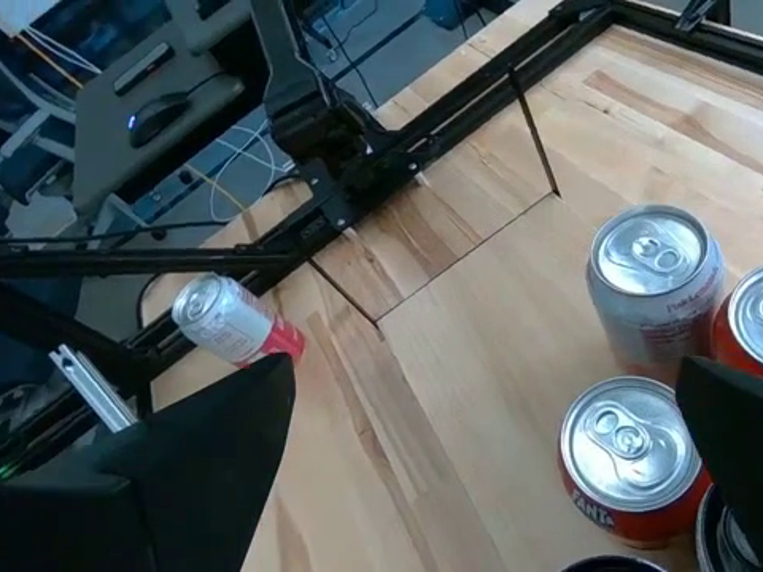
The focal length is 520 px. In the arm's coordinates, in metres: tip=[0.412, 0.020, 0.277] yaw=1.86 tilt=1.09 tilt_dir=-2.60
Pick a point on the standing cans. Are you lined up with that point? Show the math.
Standing cans: at (655, 278)
Where the gripper would land, going straight down: (614, 513)
Error right in the image ≈ 0.038 m
Error up in the image ≈ 0.100 m
Image right, in the arm's axes = (cos(yaw), sin(yaw)) = (cos(1.86), sin(1.86)) = (-0.285, 0.958)
Image up, in the arm's axes = (-sin(yaw), cos(yaw)) = (-0.958, -0.285)
Move = error right × image right + error up × image up = 0.038 × (-0.285, 0.958) + 0.100 × (-0.958, -0.285) = (-0.107, 0.008) m
Target = tip + move = (0.412, 0.020) + (-0.107, 0.008) = (0.305, 0.028) m
Length of the move = √((-0.107)² + 0.008²) = 0.107 m
Lined up (within 0.02 m)? 0.107 ≥ 0.02, so no
